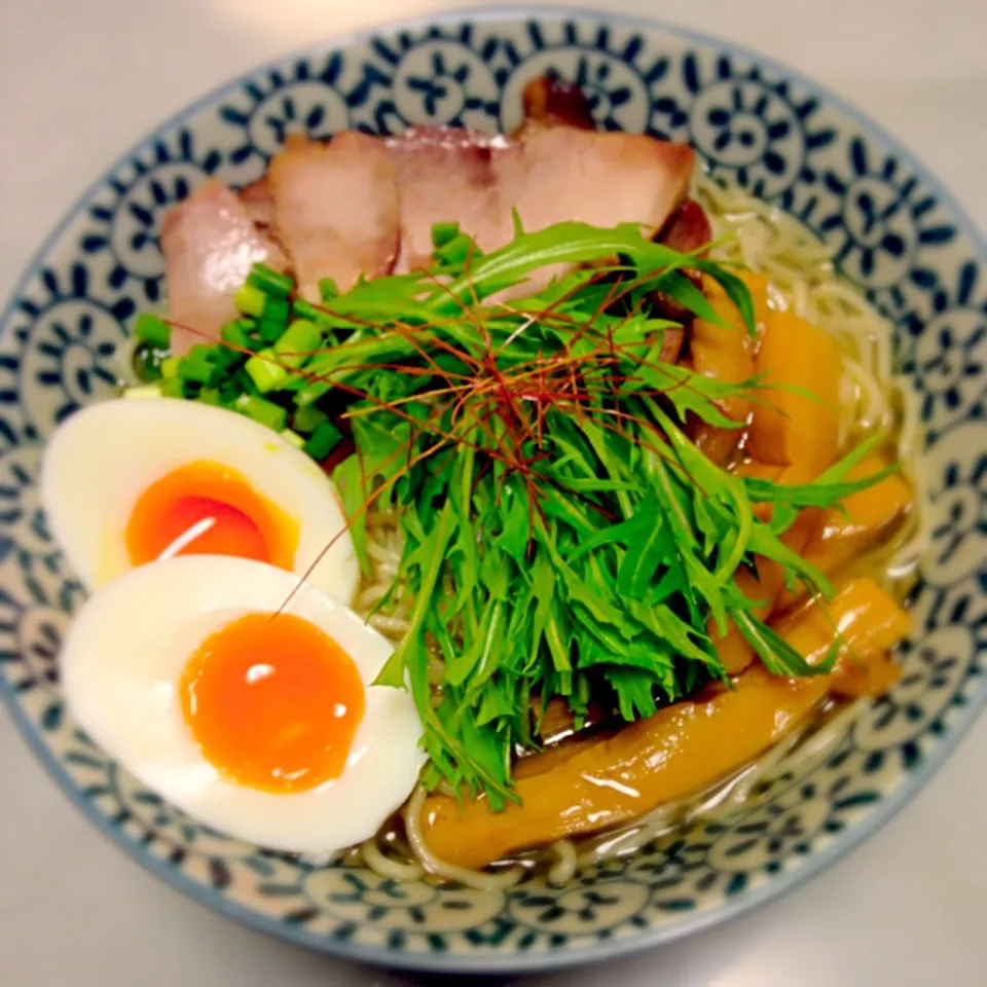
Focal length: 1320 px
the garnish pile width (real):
4 inches
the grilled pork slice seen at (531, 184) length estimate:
2 inches
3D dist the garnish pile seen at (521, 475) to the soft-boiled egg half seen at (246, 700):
2 inches
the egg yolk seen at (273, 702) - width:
1 inch
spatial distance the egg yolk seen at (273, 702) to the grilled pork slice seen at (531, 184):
4 inches
